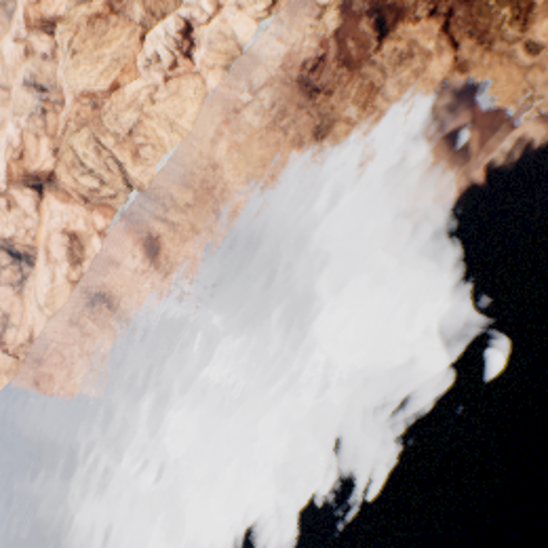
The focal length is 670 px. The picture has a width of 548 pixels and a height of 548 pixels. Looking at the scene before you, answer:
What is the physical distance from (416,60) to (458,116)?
1302cm

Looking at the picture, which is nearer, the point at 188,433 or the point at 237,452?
the point at 237,452

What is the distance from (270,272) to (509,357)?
29.5 m

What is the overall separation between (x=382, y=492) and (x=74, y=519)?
42377mm

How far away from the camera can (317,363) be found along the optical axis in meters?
49.6

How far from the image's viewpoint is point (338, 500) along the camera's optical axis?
39.9 meters

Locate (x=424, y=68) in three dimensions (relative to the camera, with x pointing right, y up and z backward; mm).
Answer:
(11753, 16819, -62537)

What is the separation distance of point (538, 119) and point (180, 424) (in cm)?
3610

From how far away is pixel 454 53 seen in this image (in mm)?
59921

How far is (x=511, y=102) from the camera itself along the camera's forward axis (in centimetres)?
4991

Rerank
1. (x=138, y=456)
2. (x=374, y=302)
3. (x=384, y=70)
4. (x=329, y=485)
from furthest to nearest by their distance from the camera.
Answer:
(x=384, y=70) → (x=138, y=456) → (x=374, y=302) → (x=329, y=485)

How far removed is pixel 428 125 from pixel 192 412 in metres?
30.2

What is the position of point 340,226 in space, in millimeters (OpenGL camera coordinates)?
(4923, 3652, -58397)

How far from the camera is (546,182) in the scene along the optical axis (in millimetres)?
42730

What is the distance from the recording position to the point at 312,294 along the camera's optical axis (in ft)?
183

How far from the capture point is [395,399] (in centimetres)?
4140

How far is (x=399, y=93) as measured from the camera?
63.6 m

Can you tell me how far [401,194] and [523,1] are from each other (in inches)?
638

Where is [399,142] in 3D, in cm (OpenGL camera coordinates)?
(932, 1021, -5870)

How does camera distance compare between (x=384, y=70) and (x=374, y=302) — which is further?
(x=384, y=70)

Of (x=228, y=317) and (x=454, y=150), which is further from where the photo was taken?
(x=228, y=317)

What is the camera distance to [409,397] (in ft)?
133

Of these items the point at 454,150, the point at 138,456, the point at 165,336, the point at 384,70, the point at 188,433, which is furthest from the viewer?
the point at 165,336
